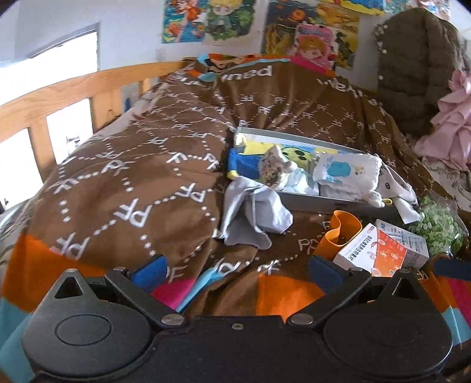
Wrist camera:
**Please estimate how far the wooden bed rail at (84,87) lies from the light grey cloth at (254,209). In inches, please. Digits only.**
16.6

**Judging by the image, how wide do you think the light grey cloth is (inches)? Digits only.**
3.4

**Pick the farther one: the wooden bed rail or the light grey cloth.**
wooden bed rail

